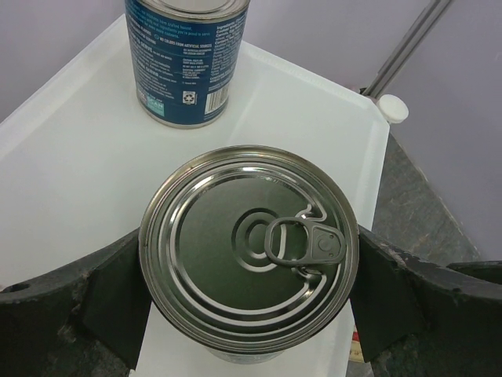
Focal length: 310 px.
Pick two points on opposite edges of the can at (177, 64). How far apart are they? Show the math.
Actual span ≈ 7.7 cm
Edge pixels: (132, 64), (235, 64)
Span in pixels = 235 − 132 = 103 px
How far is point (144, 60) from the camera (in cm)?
21.6
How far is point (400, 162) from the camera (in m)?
0.741
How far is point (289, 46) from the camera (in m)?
0.553
